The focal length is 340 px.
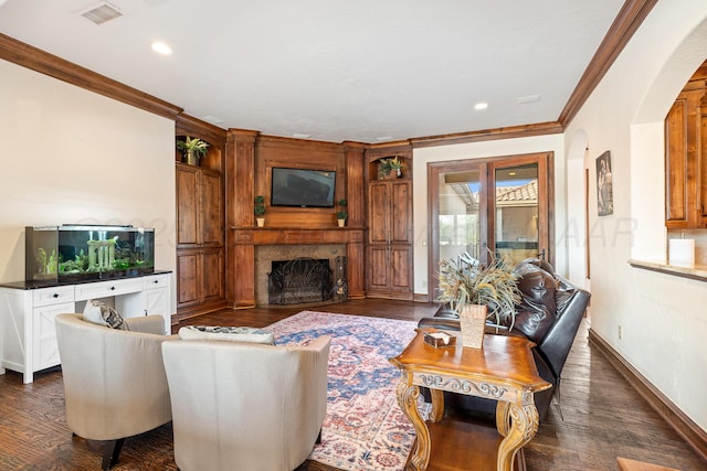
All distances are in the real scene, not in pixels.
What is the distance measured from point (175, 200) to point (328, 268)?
116 inches

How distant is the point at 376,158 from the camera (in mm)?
6820

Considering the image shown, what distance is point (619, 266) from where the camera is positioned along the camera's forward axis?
10.6 ft

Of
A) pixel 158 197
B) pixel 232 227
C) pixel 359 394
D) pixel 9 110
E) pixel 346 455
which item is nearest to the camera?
pixel 346 455

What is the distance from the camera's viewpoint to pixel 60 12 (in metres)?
2.71

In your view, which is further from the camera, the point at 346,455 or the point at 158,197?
the point at 158,197

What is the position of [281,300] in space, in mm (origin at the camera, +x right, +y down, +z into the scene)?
(-1318, 1187, 6156)

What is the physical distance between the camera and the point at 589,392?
8.90 ft

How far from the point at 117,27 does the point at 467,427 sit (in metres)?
4.11

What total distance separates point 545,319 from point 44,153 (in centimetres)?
473

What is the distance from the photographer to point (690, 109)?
3039 millimetres

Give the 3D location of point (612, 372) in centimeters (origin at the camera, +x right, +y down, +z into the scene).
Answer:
(237, 125, 309)

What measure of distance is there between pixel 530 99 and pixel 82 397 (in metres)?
5.43

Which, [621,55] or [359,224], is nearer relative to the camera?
[621,55]

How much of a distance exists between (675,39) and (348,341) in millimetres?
3767

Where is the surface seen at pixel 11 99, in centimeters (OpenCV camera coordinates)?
(-319, -127, 316)

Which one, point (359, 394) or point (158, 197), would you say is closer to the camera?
point (359, 394)

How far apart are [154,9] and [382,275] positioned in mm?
5295

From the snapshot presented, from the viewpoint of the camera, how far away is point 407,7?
8.60 feet

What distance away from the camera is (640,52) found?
271cm

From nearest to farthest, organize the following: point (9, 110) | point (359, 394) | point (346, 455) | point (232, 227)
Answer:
point (346, 455), point (359, 394), point (9, 110), point (232, 227)

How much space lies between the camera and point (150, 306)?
398 centimetres

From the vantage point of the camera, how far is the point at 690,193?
2.96 m
